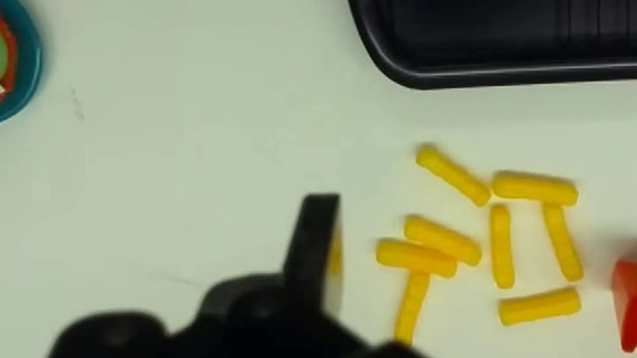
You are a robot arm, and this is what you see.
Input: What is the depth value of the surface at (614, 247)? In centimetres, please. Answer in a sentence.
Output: From where the picture was taken, the surface at (614, 247) is about 52.9 cm away.
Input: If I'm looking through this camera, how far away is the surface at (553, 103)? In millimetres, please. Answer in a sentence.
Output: The estimated depth of the surface at (553, 103) from the camera is 507 mm.
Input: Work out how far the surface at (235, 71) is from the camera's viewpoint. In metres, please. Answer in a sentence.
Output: The surface at (235, 71) is at a depth of 0.535 m.
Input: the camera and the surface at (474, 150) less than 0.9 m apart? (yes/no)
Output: yes
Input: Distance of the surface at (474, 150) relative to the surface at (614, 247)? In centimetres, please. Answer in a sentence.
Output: The surface at (474, 150) lies at a distance from the surface at (614, 247) of about 11.3 cm.
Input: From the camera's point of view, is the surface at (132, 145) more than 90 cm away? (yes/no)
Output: no
